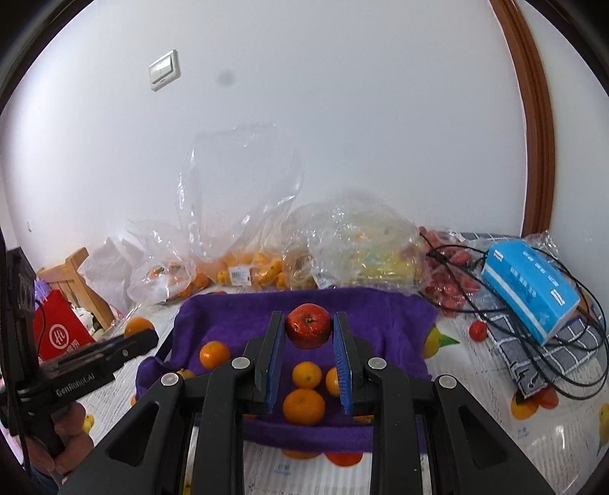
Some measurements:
Depth difference? pixel [112, 281] vs. pixel [467, 109].
Answer: 17.4 centimeters
Depth difference? pixel [251, 147] vs. pixel [205, 241].
Answer: 5.6 centimeters
Depth difference? pixel [352, 109] vs. pixel [364, 239].
Answer: 13.8 centimeters
